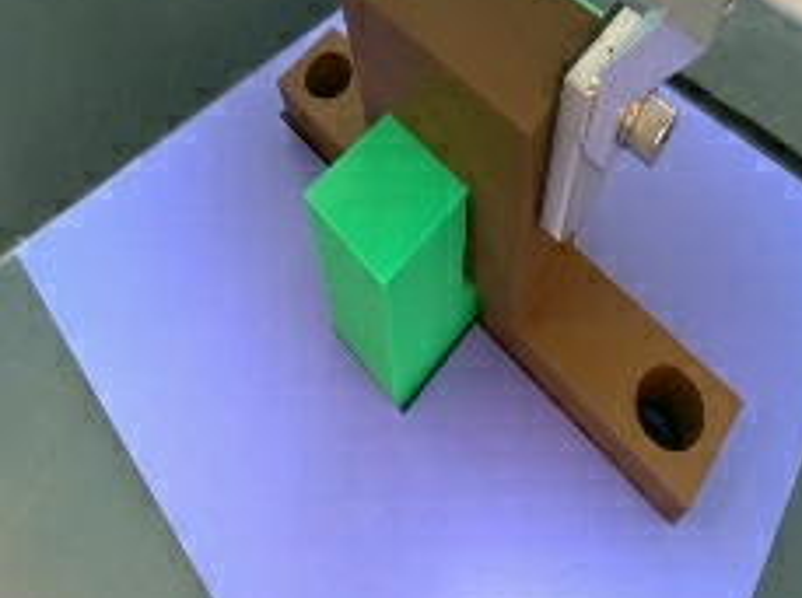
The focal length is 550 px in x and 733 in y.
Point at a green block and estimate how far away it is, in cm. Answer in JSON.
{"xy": [386, 215], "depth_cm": 13.6}
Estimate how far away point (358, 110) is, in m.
0.204
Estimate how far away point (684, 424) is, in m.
0.165
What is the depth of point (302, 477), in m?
0.157
